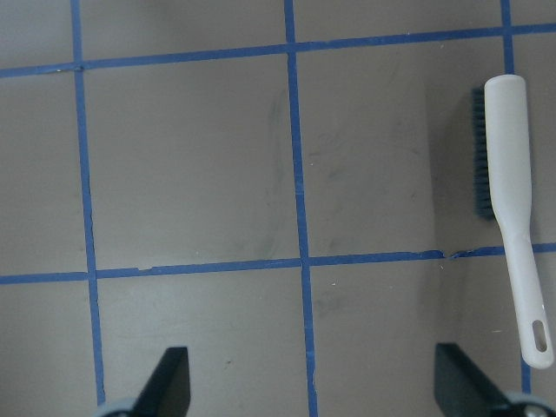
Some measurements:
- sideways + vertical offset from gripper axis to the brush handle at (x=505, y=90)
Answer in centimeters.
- right by 20.6 cm; up by 15.1 cm
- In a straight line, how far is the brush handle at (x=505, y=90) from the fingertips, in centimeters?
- 35.1 cm
